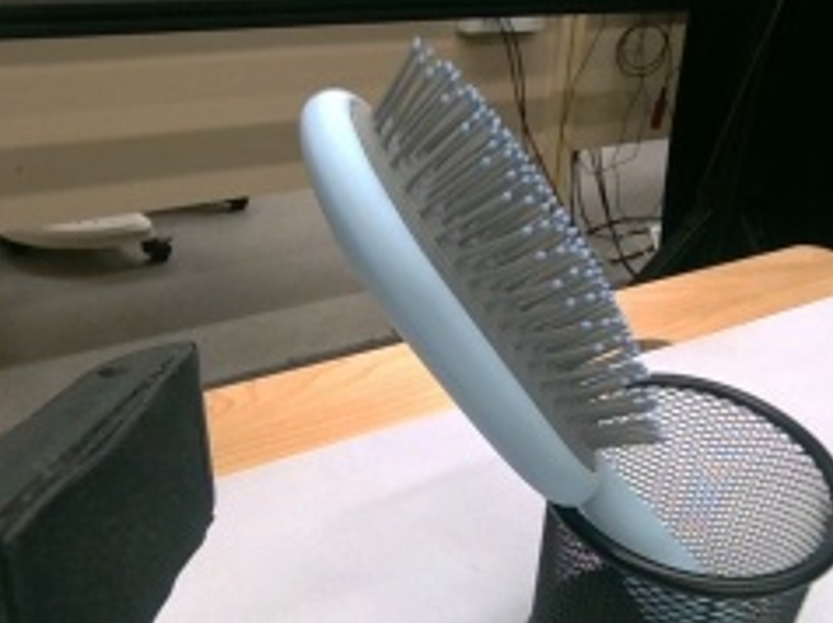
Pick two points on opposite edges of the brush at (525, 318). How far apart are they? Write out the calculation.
Real size ≈ 4.3 cm
Endpoints: (437, 378), (600, 269)
Size in pixels = √((600 - 437)² + (378 - 269)²) = 196 px
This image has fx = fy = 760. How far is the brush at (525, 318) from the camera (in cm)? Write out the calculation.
Distance from the camera = focal length × real size / size in pixels = 760 × 4.3 / 196 = 16.7 cm
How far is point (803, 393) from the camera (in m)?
0.423
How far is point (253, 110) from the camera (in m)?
1.310
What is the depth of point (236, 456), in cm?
38.2
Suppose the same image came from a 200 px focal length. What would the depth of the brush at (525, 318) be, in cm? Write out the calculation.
Distance from the camera = focal length × real size / size in pixels = 200 × 4.3 / 196 = 4.4 cm
